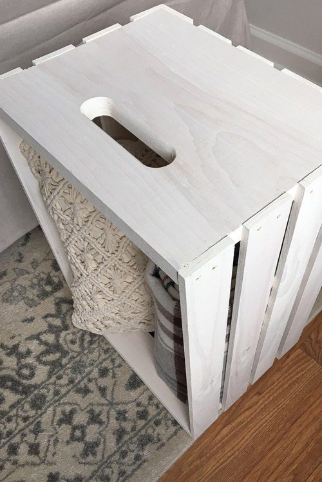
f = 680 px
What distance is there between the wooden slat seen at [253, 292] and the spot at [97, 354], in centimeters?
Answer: 51.5 centimeters
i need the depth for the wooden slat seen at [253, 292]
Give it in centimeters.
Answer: 106.2 centimeters
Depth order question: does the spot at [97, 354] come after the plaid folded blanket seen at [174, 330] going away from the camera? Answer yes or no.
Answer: yes
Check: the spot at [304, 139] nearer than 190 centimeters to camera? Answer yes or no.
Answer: yes
